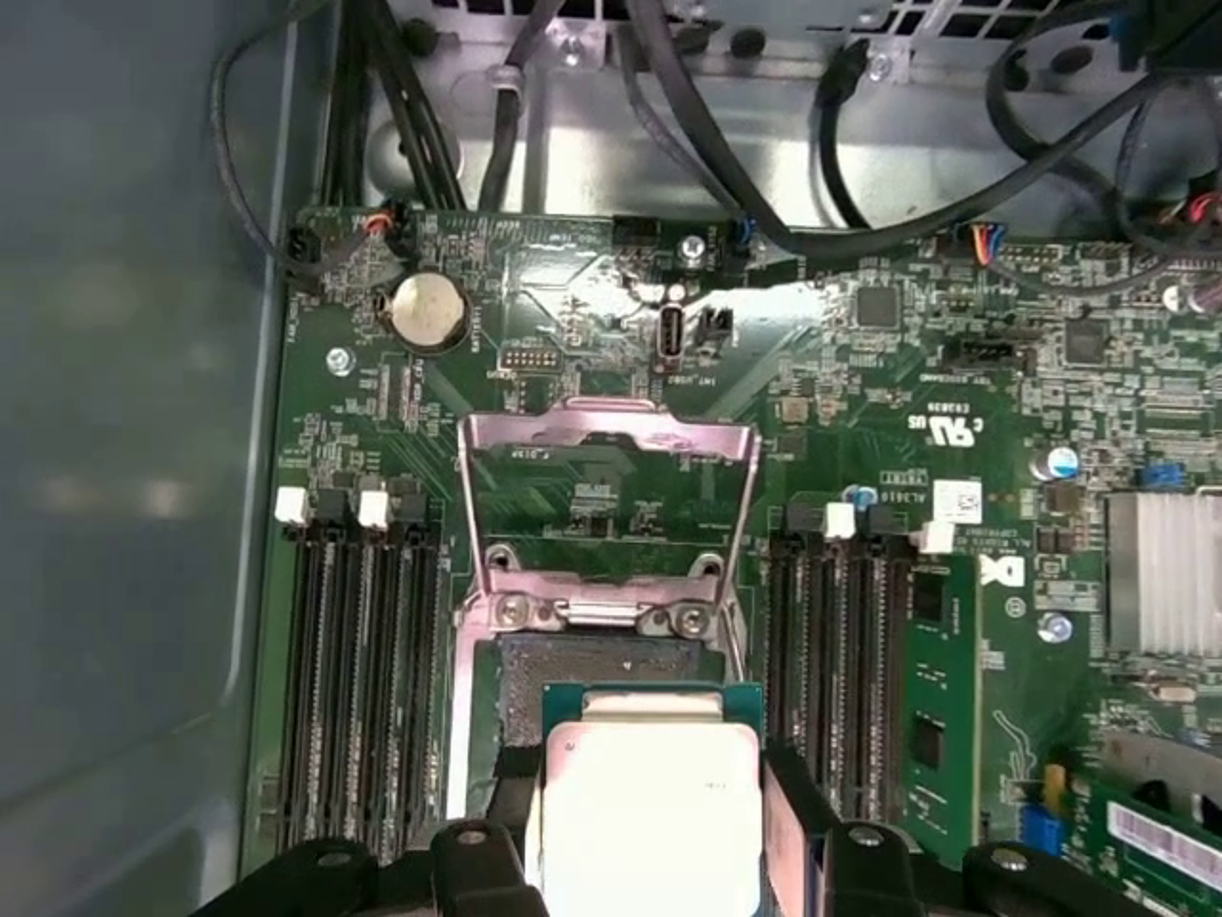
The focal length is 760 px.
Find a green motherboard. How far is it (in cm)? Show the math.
Location: (909, 390)
Opposite edges: (268, 542), (1106, 542)
Apparent size = 1106 - 268 = 838 px
Real size ≈ 22.4 cm
Distance from the camera = focal length * real size / apparent size = 760 * 22.4 / 838 = 20.3 cm
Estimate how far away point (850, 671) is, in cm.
19.4
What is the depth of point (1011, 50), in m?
0.206
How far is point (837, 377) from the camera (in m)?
0.206
